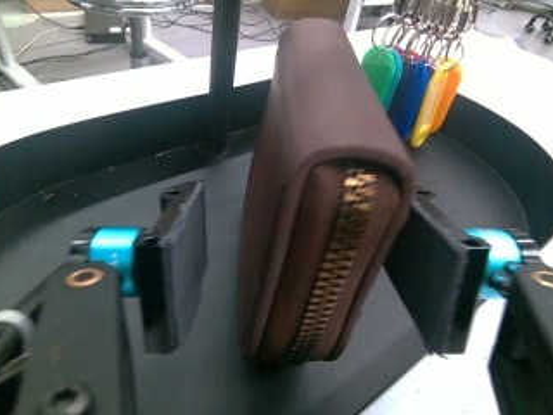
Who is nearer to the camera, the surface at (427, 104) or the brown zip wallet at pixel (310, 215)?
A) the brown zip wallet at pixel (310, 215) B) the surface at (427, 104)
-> A)
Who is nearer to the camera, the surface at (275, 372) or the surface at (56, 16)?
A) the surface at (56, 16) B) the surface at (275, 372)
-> B)
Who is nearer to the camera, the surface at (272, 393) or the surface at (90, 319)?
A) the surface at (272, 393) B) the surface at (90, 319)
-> B)
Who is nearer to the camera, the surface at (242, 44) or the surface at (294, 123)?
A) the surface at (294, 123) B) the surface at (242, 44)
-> A)
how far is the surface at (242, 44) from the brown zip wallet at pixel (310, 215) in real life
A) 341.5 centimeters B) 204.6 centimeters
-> B)
